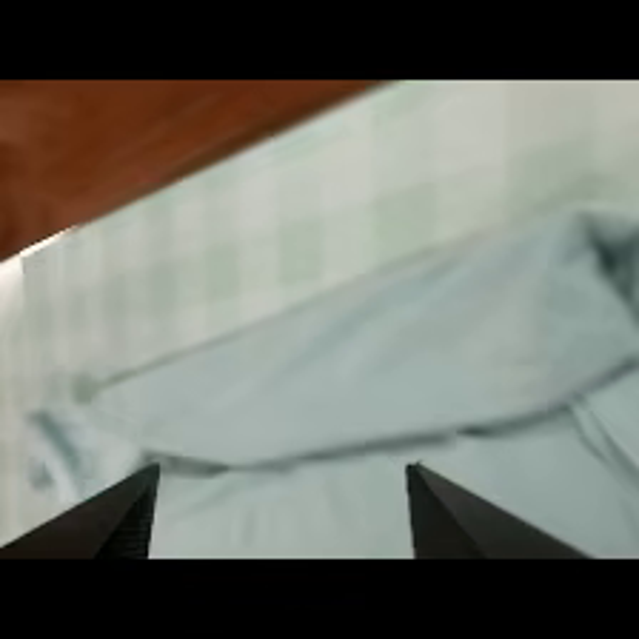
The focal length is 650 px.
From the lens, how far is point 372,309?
356 mm

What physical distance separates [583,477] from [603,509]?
1.4 cm

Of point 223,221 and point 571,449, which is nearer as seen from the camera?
point 571,449

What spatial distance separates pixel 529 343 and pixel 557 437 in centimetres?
4.3

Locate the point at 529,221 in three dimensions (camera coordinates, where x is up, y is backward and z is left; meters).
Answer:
(0.059, -0.287, -0.110)

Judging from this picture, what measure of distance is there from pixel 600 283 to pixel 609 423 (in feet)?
0.19

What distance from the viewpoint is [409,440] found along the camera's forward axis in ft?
1.12

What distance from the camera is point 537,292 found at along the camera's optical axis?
28.6 centimetres

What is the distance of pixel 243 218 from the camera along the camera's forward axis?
43.6 cm

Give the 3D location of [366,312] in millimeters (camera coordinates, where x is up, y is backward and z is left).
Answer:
(23, -359, -49)

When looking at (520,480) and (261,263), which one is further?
(261,263)

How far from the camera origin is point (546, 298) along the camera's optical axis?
28.3 centimetres

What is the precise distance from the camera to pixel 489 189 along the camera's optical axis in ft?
0.98

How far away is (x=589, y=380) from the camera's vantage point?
27.2 centimetres

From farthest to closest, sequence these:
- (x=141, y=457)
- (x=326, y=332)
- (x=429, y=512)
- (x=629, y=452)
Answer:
1. (x=141, y=457)
2. (x=326, y=332)
3. (x=629, y=452)
4. (x=429, y=512)

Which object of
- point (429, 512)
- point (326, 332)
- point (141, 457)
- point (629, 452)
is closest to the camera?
point (429, 512)

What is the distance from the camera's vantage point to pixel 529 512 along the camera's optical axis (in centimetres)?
29.5

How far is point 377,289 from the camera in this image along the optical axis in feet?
1.16

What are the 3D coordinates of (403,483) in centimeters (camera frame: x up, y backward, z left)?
(-6.8, -34.7, -6.7)

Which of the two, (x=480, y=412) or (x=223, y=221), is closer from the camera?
(x=480, y=412)

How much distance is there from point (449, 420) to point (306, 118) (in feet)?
0.65

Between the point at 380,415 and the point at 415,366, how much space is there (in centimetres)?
3.6
